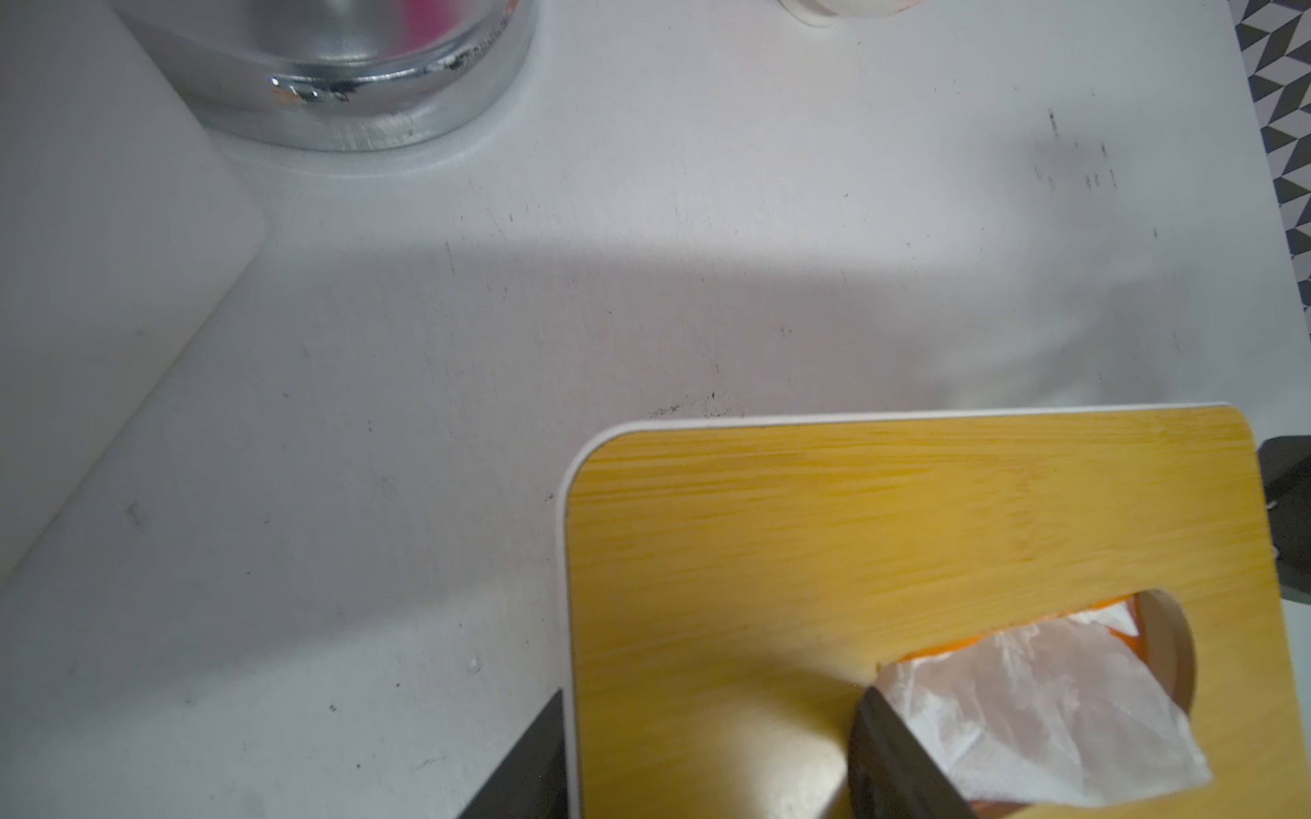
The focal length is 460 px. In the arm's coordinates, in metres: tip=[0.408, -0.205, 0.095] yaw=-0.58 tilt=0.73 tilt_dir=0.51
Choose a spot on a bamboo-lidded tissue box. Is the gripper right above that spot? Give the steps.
Bamboo-lidded tissue box: pixel (780, 553)
Where the gripper would land: (697, 700)
Gap right in the picture ≈ 0.011 m
Gap up in the picture ≈ 0.029 m
Picture right, in the arm's axes = (cos(yaw), sin(yaw)) = (cos(-0.58), sin(-0.58)) = (0.836, -0.548)
Picture up, in the arm's axes = (-sin(yaw), cos(yaw)) = (0.548, 0.836)
Move = gap right · picture right + gap up · picture up = 0.011 · (0.836, -0.548) + 0.029 · (0.548, 0.836) = (0.025, 0.018) m
New position = tip + move = (0.408, -0.205) + (0.025, 0.018) = (0.433, -0.187) m
Length of the move = √(0.025² + 0.018²) = 0.031 m
Lined up (within 0.02 m)? 0.031 ≥ 0.02, so no
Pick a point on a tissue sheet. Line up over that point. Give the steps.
Tissue sheet: pixel (1040, 714)
Where the gripper would land: (697, 700)
Gap right in the picture ≈ 0.078 m
Gap up in the picture ≈ -0.008 m
Picture right, in the arm's axes = (cos(yaw), sin(yaw)) = (cos(-0.58), sin(-0.58)) = (0.836, -0.548)
Picture up, in the arm's axes = (-sin(yaw), cos(yaw)) = (0.548, 0.836)
Move = gap right · picture right + gap up · picture up = 0.078 · (0.836, -0.548) + (-0.008) · (0.548, 0.836) = (0.061, -0.049) m
New position = tip + move = (0.408, -0.205) + (0.061, -0.049) = (0.469, -0.254) m
Length of the move = √(0.061² + (-0.049)²) = 0.078 m
Lined up already (within 0.02 m)? 0.078 ≥ 0.02, so no
